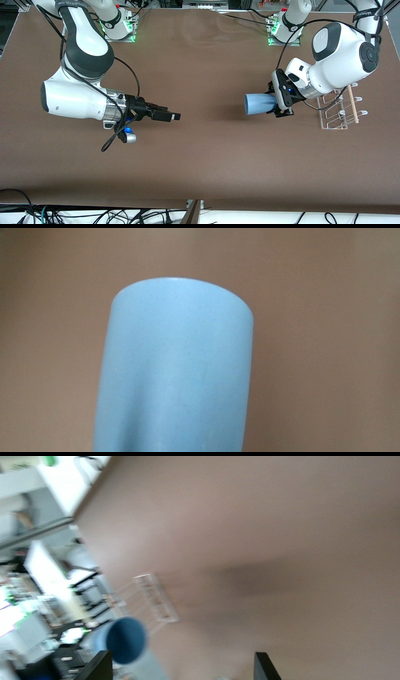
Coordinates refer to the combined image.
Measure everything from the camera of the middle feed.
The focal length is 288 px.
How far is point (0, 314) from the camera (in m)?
0.476
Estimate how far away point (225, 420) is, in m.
0.109
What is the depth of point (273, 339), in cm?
51.8
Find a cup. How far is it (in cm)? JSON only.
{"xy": [173, 415], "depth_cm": 10.2}
